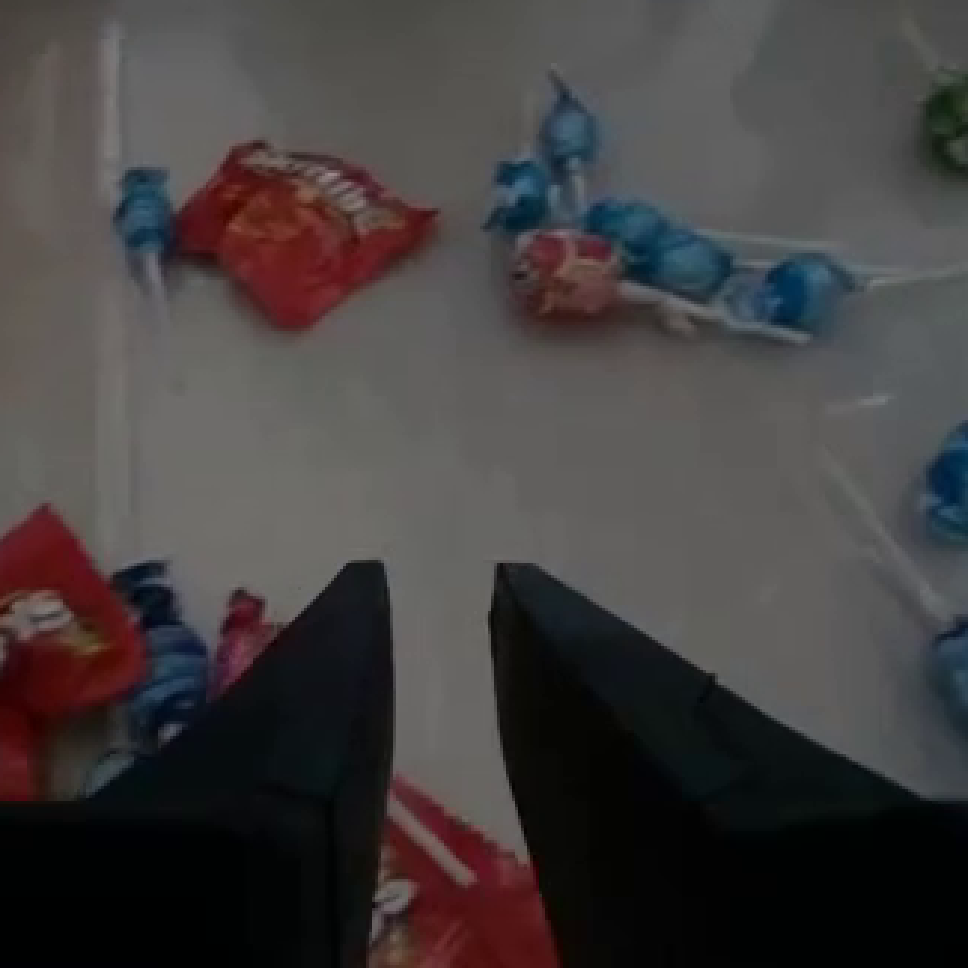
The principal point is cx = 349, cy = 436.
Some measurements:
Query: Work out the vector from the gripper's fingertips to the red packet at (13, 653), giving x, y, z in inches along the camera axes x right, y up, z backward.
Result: (-3.3, -1.1, -3.9)
